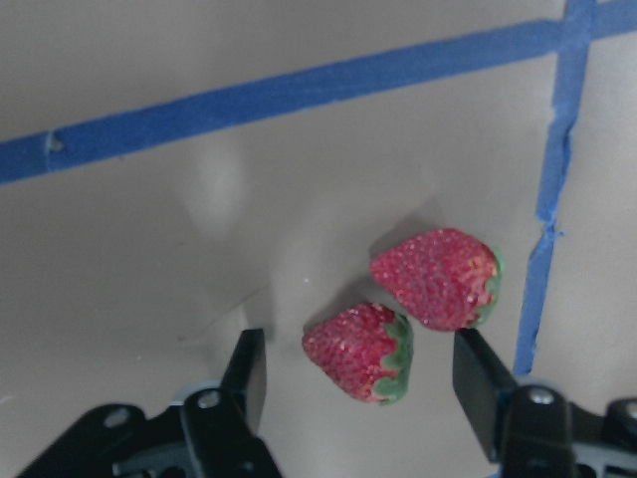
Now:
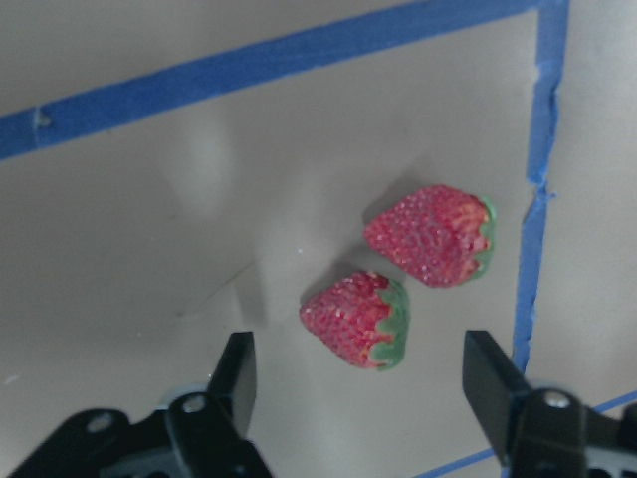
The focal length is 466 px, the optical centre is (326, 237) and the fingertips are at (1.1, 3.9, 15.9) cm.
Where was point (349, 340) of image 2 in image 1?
[352, 374]
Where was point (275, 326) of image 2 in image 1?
[277, 353]
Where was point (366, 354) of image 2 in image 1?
[369, 388]
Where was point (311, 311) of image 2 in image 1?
[314, 341]
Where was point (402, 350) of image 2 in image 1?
[405, 386]
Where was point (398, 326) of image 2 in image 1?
[403, 362]
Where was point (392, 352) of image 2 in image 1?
[396, 387]
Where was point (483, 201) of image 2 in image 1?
[492, 249]
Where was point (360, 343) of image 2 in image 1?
[364, 377]
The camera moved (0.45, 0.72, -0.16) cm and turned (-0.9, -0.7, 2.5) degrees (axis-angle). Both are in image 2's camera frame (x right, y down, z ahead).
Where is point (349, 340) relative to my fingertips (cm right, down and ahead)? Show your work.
In image 1: (352, 374)
Lens distortion: small
Without the rotation = (352, 374) rotated by (0.9, 0.7, -2.5) degrees = (363, 365)
Disparity in y = 365 - 340 = 25 px
Pixels from centre = 365 - 237 = 128 px
Depth = (focal length · move down - pixels from centre · move ahead) / disparity = (466 · 0.72 - 128 · (-0.16)) / 25 = (335.52 - (-20.48)) / 25 = 356 / 25 = 14.2 cm
Right of the camera = (x - centre x) · depth / focal length = (349 - 326) · 14.2 / 466 = 0.7 cm
Down from the camera = (y - centre y) · depth / focal length = (340 - 237) · 14.2 / 466 = 3.1 cm
Offset = (right, down, depth) - fingertips = (0.7, 3.1, 14.2) - (1.1, 3.9, 15.9) = (-0.4, -0.8, -1.7) cm
Would the fingertips close on that exact spot? maybe
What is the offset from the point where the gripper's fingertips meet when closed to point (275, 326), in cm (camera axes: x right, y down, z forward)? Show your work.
In image 1: (277, 353)
Lens distortion: small
Without the rotation = (277, 353) rotated by (0.9, 0.7, -2.5) degrees = (288, 347)
Disparity in y = 347 - 326 = 21 px
Pixels from centre = 347 - 237 = 110 px
Depth = (focal length · move down - pixels from centre · move ahead) / disparity = (466 · 0.72 - 110 · (-0.16)) / 21 = (335.52 - (-17.6)) / 21 = 353.12 / 21 = 16.8 cm
Right of the camera = (x - centre x) · depth / focal length = (275 - 326) · 16.8 / 466 = -1.8 cm
Down from the camera = (y - centre y) · depth / focal length = (326 - 237) · 16.8 / 466 = 3.2 cm
Offset = (right, down, depth) - fingertips = (-1.8, 3.2, 16.8) - (1.1, 3.9, 15.9) = (-2.9, -0.7, 0.9) cm
Would the fingertips close on that exact spot? maybe
